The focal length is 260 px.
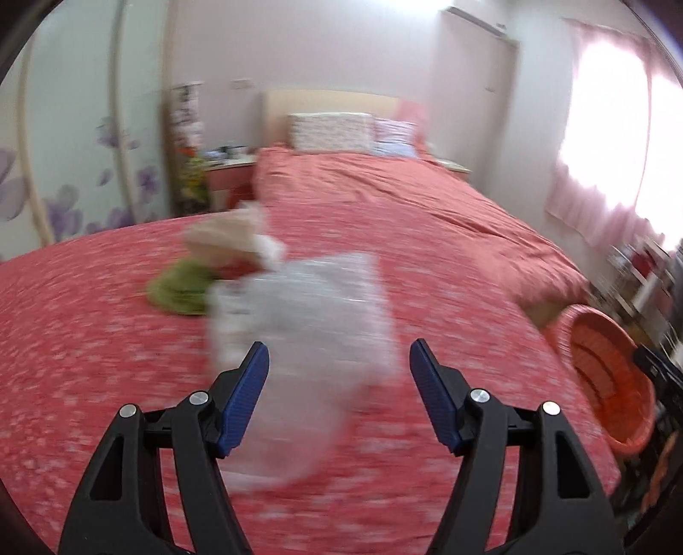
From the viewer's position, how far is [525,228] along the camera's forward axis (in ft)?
4.079

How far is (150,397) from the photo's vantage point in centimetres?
16.6

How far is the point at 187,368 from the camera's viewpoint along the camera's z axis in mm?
198

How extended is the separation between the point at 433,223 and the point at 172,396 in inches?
18.71

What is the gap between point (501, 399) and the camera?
0.194m

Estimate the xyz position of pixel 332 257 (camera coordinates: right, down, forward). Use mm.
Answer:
(-7, -18, 223)

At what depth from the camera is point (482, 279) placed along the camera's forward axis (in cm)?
33.9

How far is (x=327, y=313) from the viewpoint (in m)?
0.195

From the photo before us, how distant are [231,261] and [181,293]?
7.1cm

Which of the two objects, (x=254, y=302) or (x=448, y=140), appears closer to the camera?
(x=254, y=302)

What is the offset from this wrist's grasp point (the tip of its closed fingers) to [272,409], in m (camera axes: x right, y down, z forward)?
(-0.044, 0.049, 0.022)

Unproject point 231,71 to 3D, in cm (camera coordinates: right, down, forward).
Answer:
(-92.8, -175.8, 156.8)

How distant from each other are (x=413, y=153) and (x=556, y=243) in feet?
5.783

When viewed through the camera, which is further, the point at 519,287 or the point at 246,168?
the point at 246,168

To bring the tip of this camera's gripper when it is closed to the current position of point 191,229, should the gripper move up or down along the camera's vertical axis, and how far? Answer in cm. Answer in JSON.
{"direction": "up", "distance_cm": 9.4}

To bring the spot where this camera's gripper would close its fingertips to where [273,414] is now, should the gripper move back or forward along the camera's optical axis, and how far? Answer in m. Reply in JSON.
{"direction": "forward", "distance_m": 0.020}

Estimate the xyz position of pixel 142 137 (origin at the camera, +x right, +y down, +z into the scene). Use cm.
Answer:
(-141.3, -101.5, 127.2)

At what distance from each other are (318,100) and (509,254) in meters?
1.940

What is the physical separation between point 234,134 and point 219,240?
2233 millimetres

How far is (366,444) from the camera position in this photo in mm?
166

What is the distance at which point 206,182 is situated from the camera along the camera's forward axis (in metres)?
1.941

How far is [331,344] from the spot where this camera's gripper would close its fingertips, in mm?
54

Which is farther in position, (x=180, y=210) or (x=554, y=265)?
(x=180, y=210)

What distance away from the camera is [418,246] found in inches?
15.46

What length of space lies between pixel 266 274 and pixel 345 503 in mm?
183

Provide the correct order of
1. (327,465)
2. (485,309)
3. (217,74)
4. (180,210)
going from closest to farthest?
(327,465) → (485,309) → (217,74) → (180,210)

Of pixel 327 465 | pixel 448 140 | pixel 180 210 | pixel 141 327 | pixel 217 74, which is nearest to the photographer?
pixel 327 465
